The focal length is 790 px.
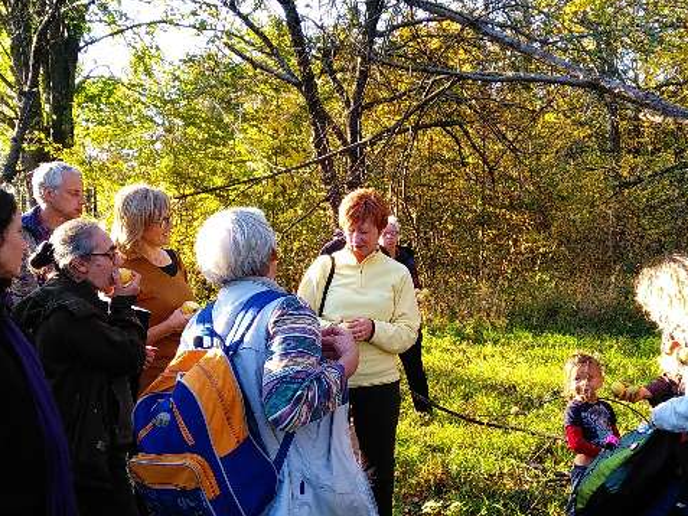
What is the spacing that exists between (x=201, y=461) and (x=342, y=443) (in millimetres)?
441

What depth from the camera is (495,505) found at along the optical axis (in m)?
4.35

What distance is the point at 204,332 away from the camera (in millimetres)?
2255

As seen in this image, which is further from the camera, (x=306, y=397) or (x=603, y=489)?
(x=603, y=489)

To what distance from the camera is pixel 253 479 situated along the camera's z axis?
2.09 metres

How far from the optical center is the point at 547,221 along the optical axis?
1296cm

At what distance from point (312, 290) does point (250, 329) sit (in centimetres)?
158

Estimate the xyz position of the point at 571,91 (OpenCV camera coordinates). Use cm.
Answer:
(167, -122, 572)

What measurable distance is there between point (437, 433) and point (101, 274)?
3.62m

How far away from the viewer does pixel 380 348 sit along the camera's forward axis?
11.5ft

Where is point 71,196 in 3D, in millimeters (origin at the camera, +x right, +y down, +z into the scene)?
(-1259, -284, 3751)

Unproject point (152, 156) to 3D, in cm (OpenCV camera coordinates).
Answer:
(-314, -167, 1324)

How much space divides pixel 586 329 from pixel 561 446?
5718 millimetres

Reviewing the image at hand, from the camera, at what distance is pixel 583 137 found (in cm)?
1246

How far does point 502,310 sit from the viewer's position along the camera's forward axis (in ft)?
37.7

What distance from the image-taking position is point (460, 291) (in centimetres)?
1214

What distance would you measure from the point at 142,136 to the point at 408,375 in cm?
868

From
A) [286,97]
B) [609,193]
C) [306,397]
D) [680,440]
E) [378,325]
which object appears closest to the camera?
[306,397]

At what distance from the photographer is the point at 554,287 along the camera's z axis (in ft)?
41.4

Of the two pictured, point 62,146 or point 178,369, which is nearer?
point 178,369

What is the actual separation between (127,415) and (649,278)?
1.88m

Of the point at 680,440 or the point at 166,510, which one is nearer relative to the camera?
the point at 166,510

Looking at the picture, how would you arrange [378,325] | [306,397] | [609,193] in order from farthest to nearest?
[609,193] > [378,325] > [306,397]
